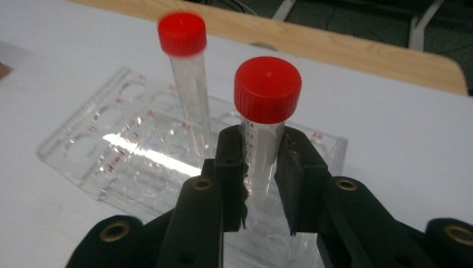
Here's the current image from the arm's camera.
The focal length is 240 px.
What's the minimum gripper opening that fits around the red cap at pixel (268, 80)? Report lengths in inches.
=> The width across the red cap at pixel (268, 80) works out to 0.6 in.
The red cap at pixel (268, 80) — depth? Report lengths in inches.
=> The camera is separated from the red cap at pixel (268, 80) by 2.4 in.
